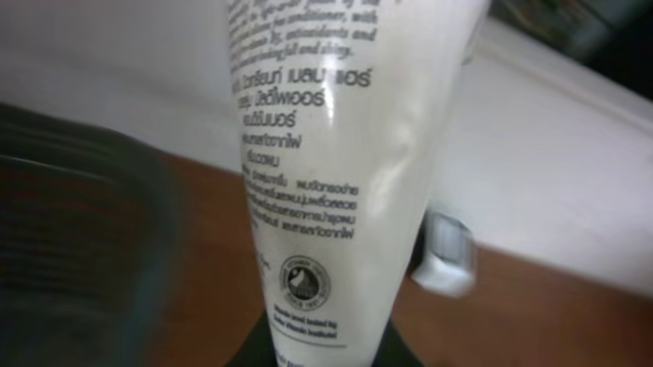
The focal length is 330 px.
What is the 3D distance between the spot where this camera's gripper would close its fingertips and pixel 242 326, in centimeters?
42.6

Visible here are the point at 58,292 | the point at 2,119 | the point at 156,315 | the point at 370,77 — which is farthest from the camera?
the point at 2,119

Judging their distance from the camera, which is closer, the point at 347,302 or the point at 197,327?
the point at 347,302

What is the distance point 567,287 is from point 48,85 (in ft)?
3.719

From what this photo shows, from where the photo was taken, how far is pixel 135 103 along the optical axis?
520 millimetres

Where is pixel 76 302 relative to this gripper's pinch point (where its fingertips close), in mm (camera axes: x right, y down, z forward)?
(-295, 104, 289)

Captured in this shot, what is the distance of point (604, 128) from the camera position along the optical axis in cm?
48.7

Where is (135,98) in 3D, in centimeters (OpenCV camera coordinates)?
(-30.1, -13.5, 51.2)

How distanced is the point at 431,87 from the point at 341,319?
2.05 inches

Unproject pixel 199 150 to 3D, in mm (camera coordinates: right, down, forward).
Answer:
(-226, -61, 581)

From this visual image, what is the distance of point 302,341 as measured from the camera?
0.070 metres

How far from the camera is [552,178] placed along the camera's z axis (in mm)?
565

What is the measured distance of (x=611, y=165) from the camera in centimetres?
53.5

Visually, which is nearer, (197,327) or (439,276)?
(197,327)

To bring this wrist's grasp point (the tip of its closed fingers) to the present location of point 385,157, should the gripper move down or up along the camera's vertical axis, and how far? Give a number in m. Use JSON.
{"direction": "up", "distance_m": 0.040}

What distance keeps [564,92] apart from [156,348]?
2.096ft

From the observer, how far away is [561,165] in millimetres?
543

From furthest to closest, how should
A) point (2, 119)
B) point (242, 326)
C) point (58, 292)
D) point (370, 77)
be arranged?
point (2, 119) → point (242, 326) → point (58, 292) → point (370, 77)

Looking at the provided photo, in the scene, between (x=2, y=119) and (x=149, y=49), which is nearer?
(x=149, y=49)

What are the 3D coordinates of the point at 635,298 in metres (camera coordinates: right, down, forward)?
(0.781, 0.288, 0.835)

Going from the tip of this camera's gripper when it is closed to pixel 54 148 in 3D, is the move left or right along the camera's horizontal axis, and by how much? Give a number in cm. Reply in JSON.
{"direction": "left", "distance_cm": 26.1}

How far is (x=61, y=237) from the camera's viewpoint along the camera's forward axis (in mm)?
318

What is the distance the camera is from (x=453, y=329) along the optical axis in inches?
23.74

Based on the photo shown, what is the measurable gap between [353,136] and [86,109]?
2.054 feet

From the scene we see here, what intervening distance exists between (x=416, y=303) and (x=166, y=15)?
602 millimetres

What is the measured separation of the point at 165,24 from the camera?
0.428 meters

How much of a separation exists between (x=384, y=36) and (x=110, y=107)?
0.597 metres
